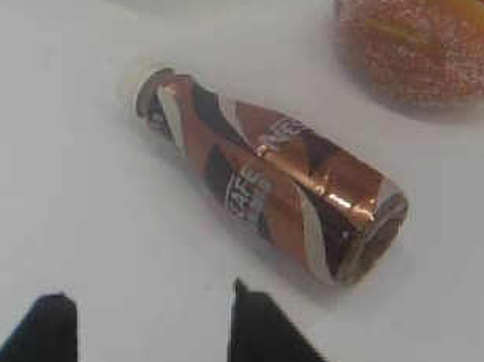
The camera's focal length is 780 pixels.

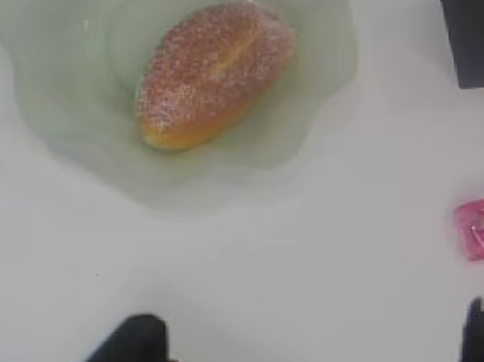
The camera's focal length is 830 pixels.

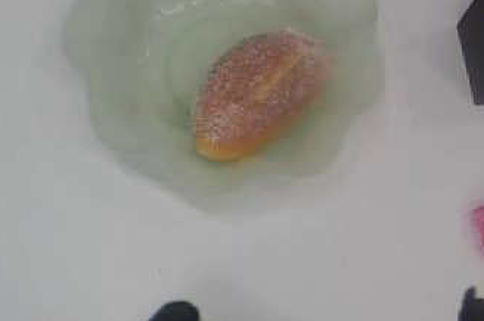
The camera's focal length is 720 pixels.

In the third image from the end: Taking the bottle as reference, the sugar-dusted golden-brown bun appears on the right side in the photo.
